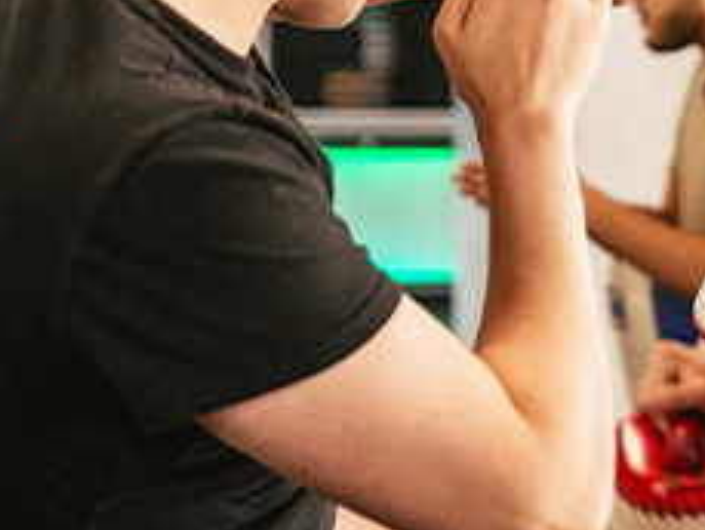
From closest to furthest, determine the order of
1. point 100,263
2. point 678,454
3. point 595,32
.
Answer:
point 100,263 → point 595,32 → point 678,454

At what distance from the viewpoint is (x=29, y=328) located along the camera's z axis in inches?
33.8

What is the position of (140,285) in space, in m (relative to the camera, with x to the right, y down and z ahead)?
(-0.11, 0.01, 0.82)

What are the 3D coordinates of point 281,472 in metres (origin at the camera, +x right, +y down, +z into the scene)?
(-0.04, 0.11, 0.87)

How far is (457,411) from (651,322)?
72.1 inches

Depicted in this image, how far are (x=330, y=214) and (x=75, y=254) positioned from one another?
132mm

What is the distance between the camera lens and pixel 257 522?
952 mm

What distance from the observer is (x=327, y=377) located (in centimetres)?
82

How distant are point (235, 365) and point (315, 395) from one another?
44 millimetres

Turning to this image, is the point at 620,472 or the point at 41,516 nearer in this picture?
the point at 41,516

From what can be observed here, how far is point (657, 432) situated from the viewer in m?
1.71

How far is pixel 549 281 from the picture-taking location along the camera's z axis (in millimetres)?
933

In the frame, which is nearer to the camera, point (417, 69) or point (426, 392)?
point (426, 392)

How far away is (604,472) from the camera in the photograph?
91 cm

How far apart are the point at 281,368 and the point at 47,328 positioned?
13 cm

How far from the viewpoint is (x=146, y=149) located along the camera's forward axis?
81cm

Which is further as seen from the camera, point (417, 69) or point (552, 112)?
point (417, 69)

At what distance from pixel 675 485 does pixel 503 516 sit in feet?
2.64

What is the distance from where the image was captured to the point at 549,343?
91cm

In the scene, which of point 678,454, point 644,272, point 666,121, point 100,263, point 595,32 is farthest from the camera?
point 666,121

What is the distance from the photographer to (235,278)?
807mm

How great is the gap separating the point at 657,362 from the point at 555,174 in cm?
78

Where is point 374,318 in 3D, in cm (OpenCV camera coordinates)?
(1, 3, 83)
